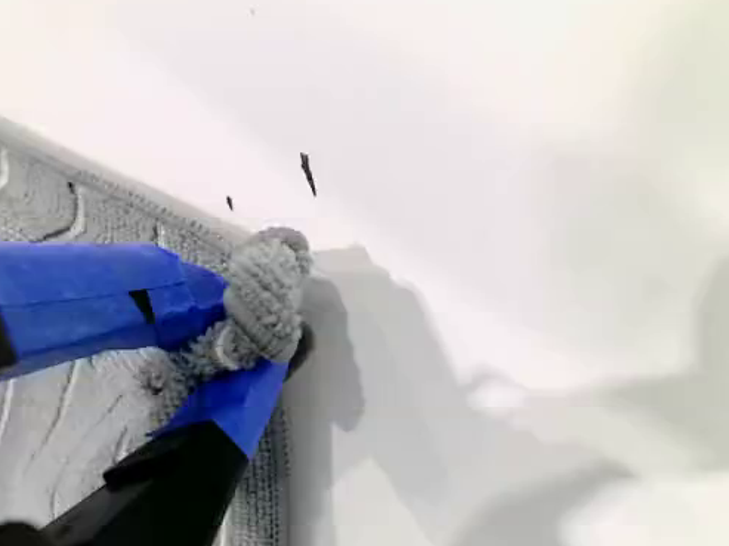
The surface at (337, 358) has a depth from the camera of 6.2 inches.
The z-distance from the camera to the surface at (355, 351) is 6.1 inches.
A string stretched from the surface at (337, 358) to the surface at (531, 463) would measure 1.9 inches.
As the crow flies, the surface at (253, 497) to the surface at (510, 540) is 2.5 inches.
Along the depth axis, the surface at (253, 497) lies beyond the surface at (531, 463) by 1.0 inches.
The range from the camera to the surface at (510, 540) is 6.0 inches.
